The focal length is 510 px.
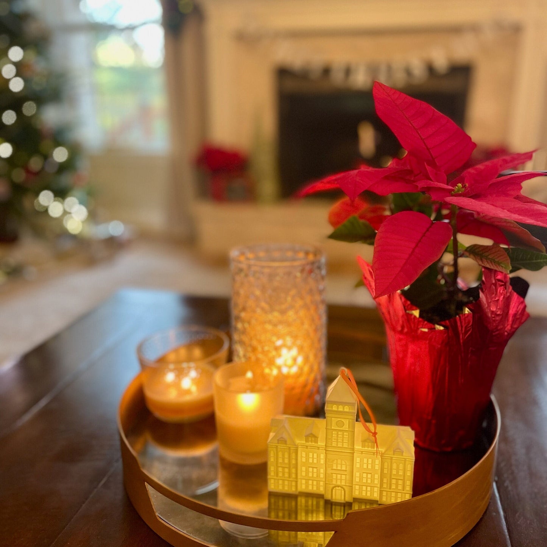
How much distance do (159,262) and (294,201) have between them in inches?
36.2

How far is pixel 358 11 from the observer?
273cm

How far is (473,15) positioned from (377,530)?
281 centimetres

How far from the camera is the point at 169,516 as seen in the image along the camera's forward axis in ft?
1.68

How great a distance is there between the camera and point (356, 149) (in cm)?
309

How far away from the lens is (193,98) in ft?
10.6

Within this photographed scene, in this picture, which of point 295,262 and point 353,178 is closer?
point 353,178

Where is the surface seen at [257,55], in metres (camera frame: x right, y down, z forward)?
(-0.09, -1.28, 3.02)

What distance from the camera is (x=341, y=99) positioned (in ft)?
9.91

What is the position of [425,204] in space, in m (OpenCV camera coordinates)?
(0.17, -0.08, 0.57)

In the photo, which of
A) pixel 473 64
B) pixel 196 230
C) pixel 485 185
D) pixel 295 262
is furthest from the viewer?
pixel 196 230

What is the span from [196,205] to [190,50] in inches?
37.8

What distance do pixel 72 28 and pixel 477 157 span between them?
2.99 metres

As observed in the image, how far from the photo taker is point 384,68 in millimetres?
2861

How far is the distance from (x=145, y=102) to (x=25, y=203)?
1117mm

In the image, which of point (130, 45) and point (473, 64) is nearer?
point (473, 64)

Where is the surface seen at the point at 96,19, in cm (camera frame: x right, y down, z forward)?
(-124, -177, 359)

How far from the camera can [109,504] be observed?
0.55 meters

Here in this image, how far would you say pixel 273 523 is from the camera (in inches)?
17.8

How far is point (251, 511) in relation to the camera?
0.53 m

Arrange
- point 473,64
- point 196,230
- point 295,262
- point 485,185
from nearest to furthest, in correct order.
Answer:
point 485,185 → point 295,262 → point 473,64 → point 196,230

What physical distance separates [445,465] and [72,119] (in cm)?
373

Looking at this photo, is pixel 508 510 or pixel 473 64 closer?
pixel 508 510
